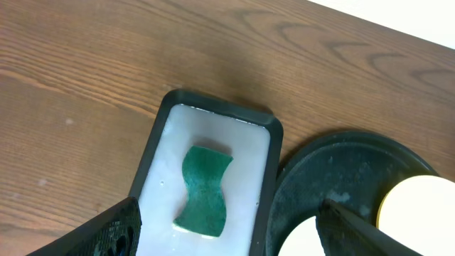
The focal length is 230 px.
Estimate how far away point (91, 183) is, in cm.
32.4
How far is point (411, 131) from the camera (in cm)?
43.8
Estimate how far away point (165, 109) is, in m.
0.346
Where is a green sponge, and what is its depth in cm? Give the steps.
Position in the image: (201, 219)
Opposite edges: (197, 232), (210, 149)
Apparent size = √((210 - 197)² + (232 - 149)²) = 84 px
Actual size ≈ 11.1 cm
Distance = focal length × actual size / apparent size = 230 × 11.1 / 84 = 30.4 cm
